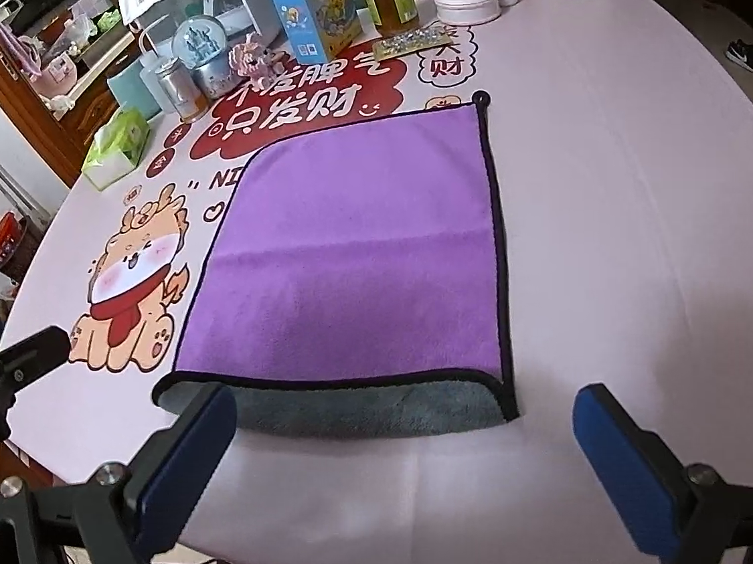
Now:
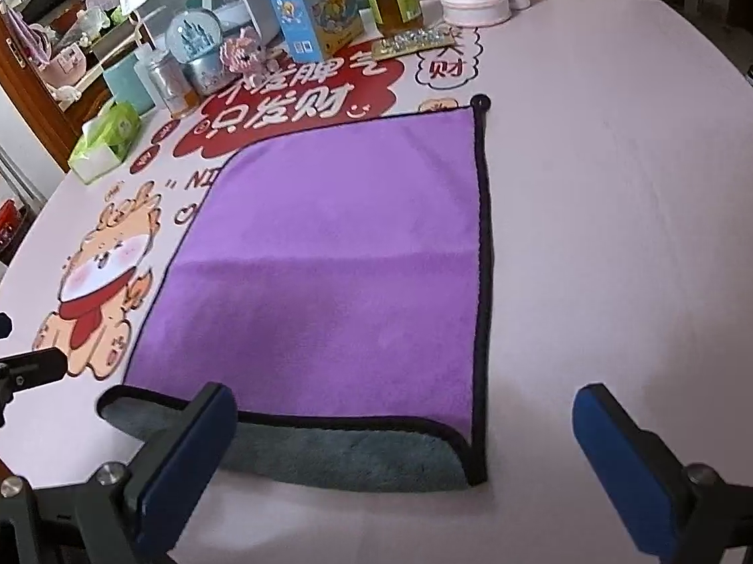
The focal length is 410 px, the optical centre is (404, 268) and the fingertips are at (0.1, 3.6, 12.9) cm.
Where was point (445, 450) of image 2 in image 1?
[484, 392]
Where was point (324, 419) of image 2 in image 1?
[375, 379]
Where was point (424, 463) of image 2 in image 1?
[467, 405]
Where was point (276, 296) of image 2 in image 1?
[315, 279]
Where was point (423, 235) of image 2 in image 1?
[443, 217]
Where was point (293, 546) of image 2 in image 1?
[356, 495]
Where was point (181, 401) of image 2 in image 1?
[239, 379]
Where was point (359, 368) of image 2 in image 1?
[401, 332]
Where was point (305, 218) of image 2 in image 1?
[333, 209]
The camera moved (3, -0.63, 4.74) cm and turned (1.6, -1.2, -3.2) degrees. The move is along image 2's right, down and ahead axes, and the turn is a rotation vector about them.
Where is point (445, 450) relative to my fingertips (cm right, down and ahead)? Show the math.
In image 1: (484, 392)
Lens distortion: small
Without the rotation = (484, 392) rotated by (-1.6, 1.2, 3.2) degrees = (486, 410)
Shift in x = 486 − 445 = 41 px
Pixels from centre = 486 − 404 = 82 px
Depth = (focal length × move right − pixels from centre × move ahead) ÷ shift = (410 × 3 − 82 × 4.74) ÷ 41 = (1230 − 388.68) ÷ 41 = 841.32 ÷ 41 = 20.5 cm
Right of the camera ≈ 2.2 cm
Down from the camera ≈ 9.8 cm
Offset = (right, down, depth) − fingertips = (2.2, 9.8, 20.5) − (0.1, 3.6, 12.9) = (2.1, 6.2, 7.6) cm
If I closed now, would that point be between the fingertips? no
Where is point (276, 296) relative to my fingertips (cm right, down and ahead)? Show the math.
In image 1: (315, 279)
Lens distortion: too large to triangulate
Estimated depth ≈ 30.3 cm
Right of the camera ≈ -9.8 cm
Down from the camera ≈ 2.2 cm
Offset = (right, down, depth) − fingertips = (-9.8, 2.2, 30.3) − (0.1, 3.6, 12.9) = (-9.9, -1.4, 17.4) cm
If I closed now, would that point be between the fingertips? no
